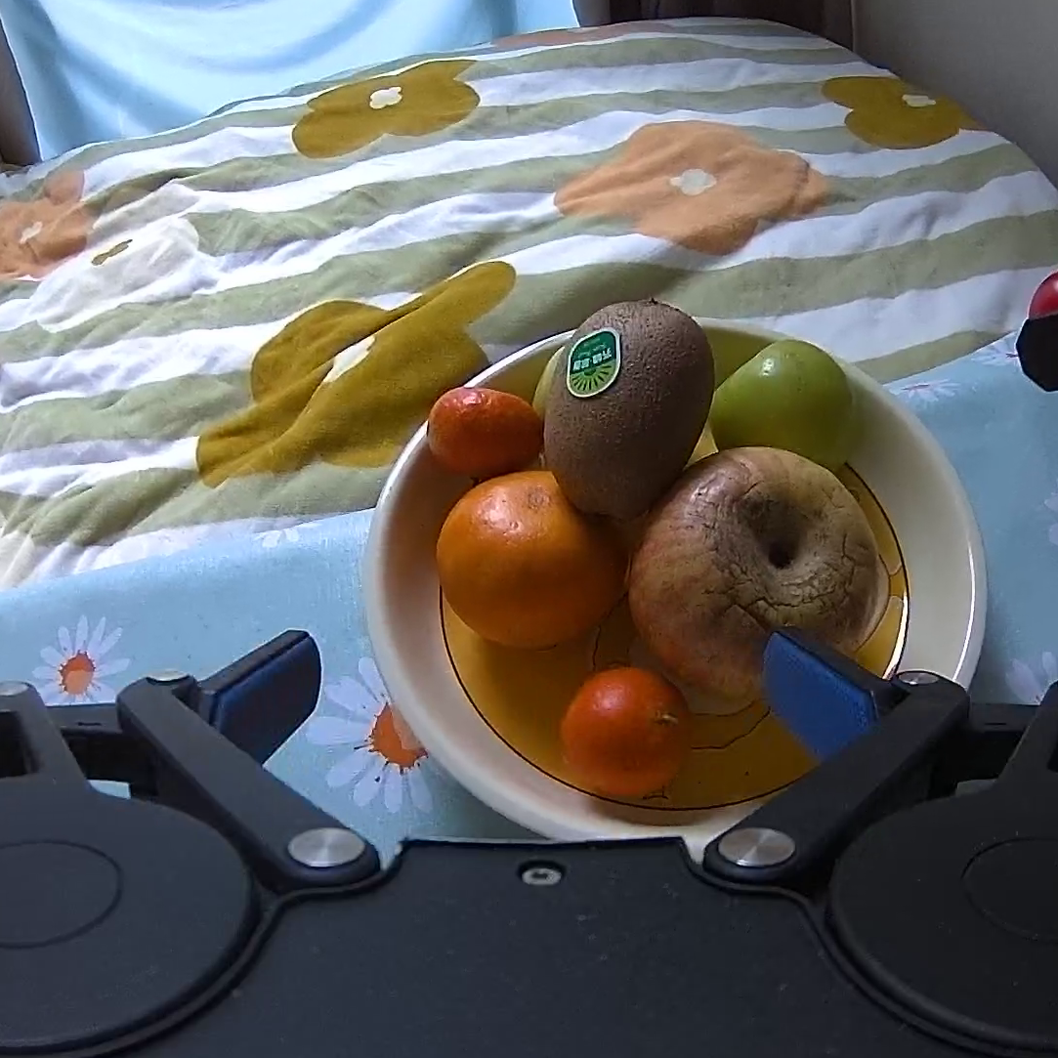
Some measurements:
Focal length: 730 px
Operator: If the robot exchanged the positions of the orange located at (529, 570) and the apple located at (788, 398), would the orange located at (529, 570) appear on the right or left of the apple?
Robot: right
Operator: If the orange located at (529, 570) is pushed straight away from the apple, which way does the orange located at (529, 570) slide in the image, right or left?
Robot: left
